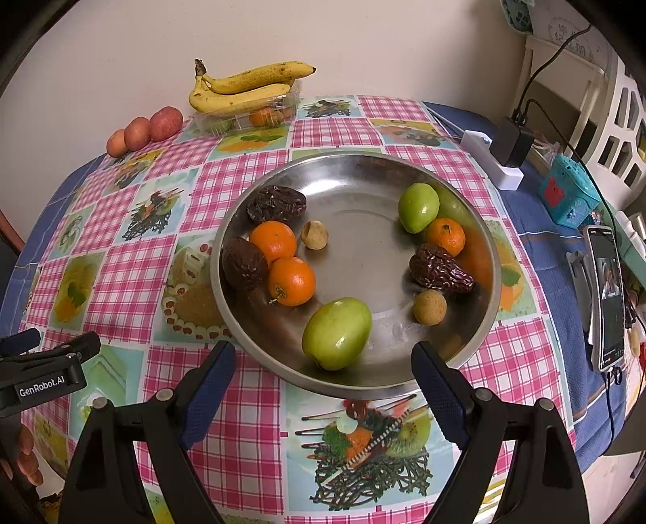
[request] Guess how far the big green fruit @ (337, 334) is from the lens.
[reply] about 5.7 inches
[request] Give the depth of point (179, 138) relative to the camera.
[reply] about 15.0 inches
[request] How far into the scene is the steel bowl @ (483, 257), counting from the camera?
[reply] about 6.9 inches
